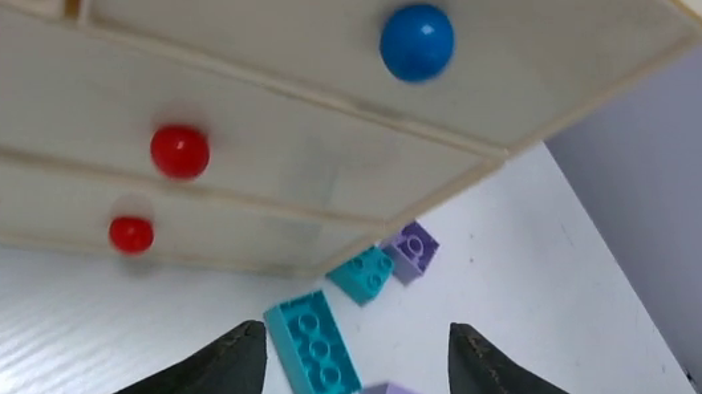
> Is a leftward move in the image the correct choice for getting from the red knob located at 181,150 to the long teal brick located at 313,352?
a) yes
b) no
b
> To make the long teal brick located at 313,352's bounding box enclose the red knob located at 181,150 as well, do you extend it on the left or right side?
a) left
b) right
a
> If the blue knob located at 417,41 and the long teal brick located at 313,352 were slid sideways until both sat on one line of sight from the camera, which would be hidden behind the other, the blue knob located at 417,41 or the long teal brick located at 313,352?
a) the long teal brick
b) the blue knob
a
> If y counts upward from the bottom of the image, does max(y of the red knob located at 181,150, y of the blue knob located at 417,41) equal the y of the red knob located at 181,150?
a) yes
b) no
b
